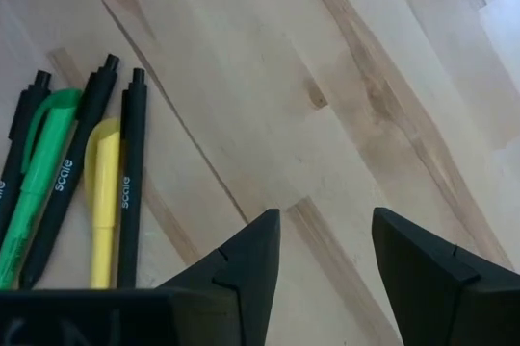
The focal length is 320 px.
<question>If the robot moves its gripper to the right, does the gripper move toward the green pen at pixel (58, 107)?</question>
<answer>No</answer>
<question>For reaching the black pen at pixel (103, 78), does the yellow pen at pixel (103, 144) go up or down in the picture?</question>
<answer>Up</answer>
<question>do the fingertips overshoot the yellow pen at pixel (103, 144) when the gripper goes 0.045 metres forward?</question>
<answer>No</answer>
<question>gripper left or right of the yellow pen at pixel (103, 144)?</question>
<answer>Right</answer>
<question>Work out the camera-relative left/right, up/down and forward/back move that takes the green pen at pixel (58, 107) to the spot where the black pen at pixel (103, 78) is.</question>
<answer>0.022 metres right / 0.018 metres up / 0.006 metres forward</answer>
